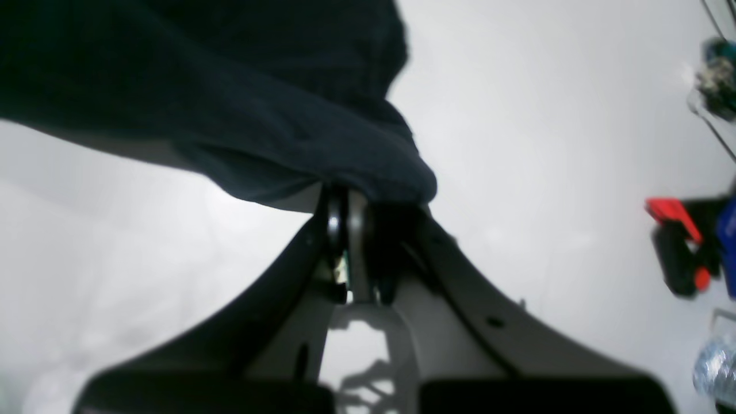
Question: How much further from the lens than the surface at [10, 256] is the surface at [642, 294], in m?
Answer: About 0.084m.

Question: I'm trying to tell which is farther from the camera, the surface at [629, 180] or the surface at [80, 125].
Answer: The surface at [629, 180].

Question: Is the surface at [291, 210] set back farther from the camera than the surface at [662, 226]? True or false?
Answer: False.

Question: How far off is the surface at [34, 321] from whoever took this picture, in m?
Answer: About 0.232m.

